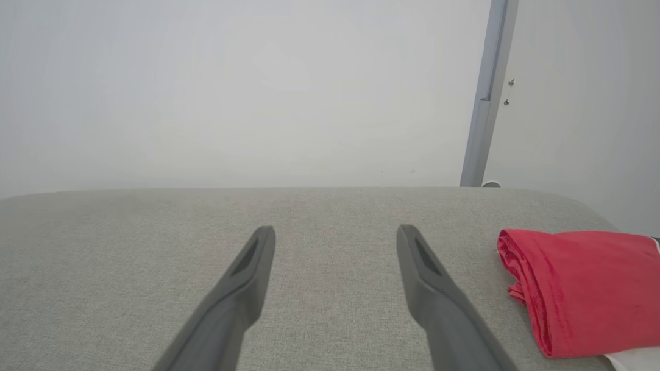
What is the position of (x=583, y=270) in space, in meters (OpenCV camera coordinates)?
(0.205, 0.069, 0.236)

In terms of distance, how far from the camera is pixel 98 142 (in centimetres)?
65.7

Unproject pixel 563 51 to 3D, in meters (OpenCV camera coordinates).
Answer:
(0.436, -0.250, 0.539)

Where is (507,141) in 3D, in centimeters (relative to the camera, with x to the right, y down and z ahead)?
(38.3, -9.6, 63.9)

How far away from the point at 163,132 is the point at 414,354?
64.2cm

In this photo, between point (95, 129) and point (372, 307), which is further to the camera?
point (95, 129)

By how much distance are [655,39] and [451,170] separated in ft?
1.44

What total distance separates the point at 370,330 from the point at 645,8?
73.6cm

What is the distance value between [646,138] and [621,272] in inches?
23.98

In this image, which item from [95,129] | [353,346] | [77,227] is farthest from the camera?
[95,129]

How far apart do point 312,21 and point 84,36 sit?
0.43 meters

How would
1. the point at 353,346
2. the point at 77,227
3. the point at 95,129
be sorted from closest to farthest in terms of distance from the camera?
the point at 353,346 < the point at 77,227 < the point at 95,129

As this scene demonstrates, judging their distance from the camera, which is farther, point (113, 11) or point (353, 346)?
point (113, 11)

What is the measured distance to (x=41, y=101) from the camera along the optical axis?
61.3 cm

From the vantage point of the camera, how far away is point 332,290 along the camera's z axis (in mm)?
290

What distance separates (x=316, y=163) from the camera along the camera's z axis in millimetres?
677

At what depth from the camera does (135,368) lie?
0.24m

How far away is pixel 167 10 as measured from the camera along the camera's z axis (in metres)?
0.52

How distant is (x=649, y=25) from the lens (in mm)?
508

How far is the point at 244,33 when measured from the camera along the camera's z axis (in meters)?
0.54

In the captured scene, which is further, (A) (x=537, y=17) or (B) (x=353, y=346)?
(A) (x=537, y=17)

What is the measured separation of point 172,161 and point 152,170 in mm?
58

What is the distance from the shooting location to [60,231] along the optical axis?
0.42 meters
